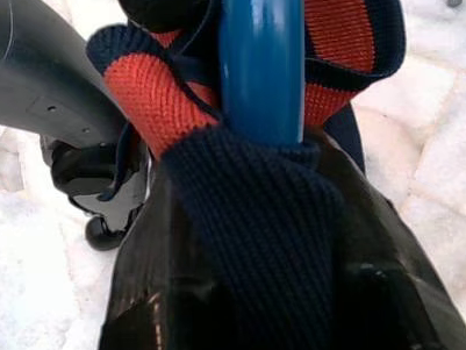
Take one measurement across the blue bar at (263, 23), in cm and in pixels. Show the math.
Actual span: about 1.1 cm
Edges: (221, 23), (302, 23)
Apparent span = 302 - 221 = 81 px
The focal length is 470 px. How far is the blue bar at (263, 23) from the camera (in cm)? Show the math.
Depth = focal length * actual span / apparent span = 470 * 1.1 / 81 = 6.4 cm
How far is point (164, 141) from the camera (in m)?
0.063
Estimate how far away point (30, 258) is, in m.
0.799
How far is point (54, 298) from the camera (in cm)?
77.2
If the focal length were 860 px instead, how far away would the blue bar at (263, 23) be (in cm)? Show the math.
Depth = focal length * actual span / apparent span = 860 * 1.1 / 81 = 11.7 cm
